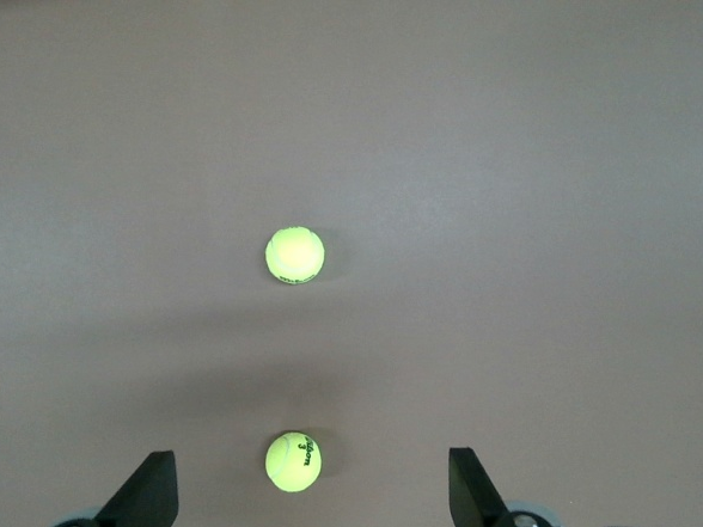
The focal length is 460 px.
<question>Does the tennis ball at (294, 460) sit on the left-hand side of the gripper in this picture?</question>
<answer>Yes.</answer>
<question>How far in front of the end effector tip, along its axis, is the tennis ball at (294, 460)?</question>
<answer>36 cm.</answer>
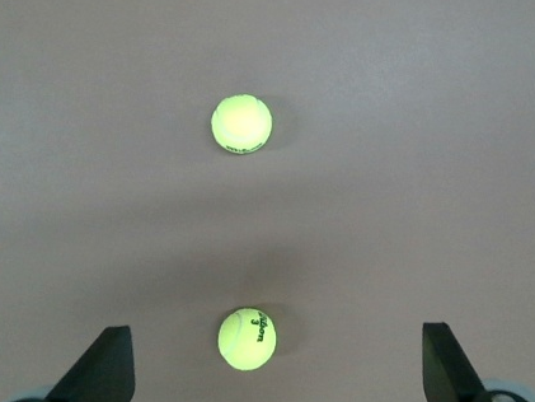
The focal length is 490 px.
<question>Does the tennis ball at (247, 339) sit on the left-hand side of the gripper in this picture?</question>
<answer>Yes.</answer>
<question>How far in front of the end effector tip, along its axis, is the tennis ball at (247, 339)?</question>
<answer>37 cm.</answer>
